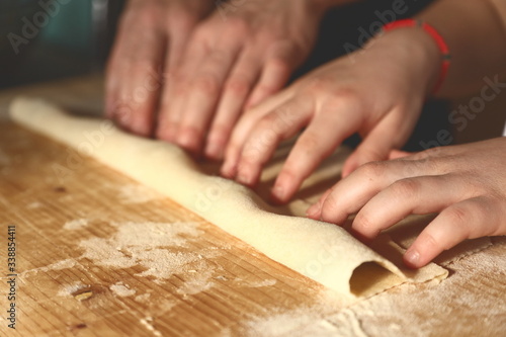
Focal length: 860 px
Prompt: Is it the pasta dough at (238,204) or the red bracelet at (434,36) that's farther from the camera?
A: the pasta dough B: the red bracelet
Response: B

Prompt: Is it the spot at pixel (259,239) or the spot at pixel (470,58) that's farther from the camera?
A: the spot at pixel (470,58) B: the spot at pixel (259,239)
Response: A

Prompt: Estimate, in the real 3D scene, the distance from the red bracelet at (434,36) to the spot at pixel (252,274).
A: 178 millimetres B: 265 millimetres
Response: B

